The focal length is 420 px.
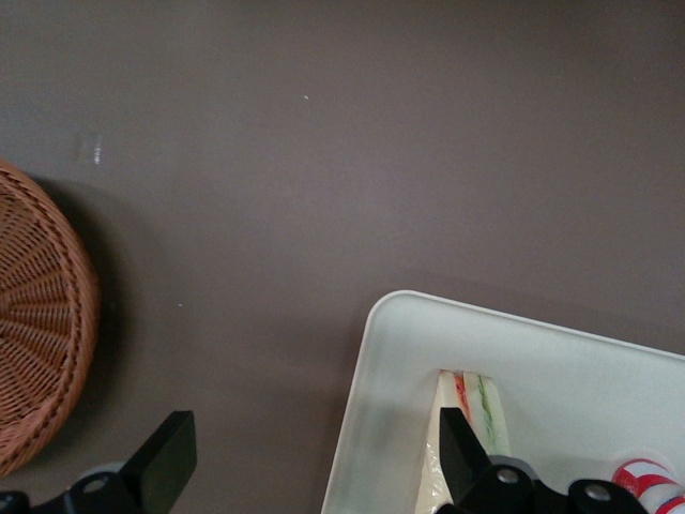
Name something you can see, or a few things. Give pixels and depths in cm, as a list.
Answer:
- sandwich (476, 403): 34.0 cm
- basket (37, 332): 38.3 cm
- tray (578, 359): 35.0 cm

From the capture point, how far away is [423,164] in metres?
0.366

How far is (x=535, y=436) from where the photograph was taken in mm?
353

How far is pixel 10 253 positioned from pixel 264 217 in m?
0.245

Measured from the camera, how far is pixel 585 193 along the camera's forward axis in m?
0.353

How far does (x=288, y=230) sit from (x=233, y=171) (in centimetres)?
7.5

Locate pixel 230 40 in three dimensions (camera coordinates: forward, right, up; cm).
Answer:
(38.3, -10.7, 20.7)

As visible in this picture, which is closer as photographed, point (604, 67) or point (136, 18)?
point (604, 67)

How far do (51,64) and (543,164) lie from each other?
1.537ft

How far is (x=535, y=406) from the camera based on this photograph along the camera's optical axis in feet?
1.159

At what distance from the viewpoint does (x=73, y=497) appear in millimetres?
97

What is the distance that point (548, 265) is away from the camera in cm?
35.5

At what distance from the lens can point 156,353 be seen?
38.6 centimetres

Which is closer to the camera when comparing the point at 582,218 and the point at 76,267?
the point at 76,267

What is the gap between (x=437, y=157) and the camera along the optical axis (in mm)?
365

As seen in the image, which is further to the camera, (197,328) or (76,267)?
(197,328)

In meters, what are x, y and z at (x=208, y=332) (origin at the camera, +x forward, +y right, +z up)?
(0.382, -0.127, -0.064)

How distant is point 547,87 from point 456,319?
0.216m
